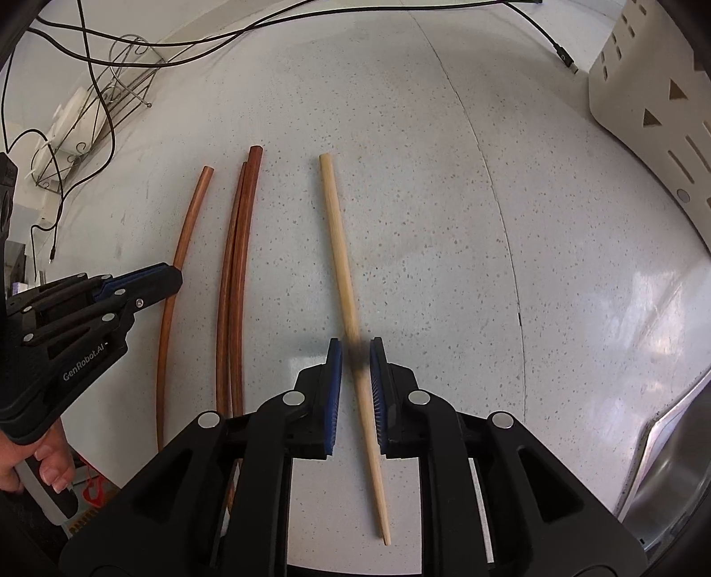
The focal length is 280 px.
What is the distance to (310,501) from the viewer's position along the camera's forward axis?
134mm

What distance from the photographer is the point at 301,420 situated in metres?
0.070

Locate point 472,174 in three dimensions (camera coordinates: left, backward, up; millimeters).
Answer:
(-63, -129, 61)

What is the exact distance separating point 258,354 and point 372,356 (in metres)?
0.073

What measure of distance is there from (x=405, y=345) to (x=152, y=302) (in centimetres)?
14.6

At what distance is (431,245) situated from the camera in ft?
0.430

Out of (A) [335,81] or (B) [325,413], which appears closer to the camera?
(B) [325,413]

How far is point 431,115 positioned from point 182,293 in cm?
19.6

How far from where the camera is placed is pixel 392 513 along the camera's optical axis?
124 mm

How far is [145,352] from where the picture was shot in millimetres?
166

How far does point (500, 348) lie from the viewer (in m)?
0.121

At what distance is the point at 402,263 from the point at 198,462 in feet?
0.386

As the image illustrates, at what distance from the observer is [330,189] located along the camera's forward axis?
0.464 ft

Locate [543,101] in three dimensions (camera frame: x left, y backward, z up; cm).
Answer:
(-12.9, -12.0, 12.5)

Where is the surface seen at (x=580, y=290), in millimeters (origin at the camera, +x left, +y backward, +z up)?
(-123, -113, -2)

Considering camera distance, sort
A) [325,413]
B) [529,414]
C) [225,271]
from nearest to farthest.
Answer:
1. [325,413]
2. [529,414]
3. [225,271]

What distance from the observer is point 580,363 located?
110 millimetres

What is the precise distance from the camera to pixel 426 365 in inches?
5.02

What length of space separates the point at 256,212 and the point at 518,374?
0.172 m

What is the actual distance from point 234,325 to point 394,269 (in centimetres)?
9.3

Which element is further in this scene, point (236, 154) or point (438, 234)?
point (236, 154)

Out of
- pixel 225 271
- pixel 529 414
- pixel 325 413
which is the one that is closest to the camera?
pixel 325 413
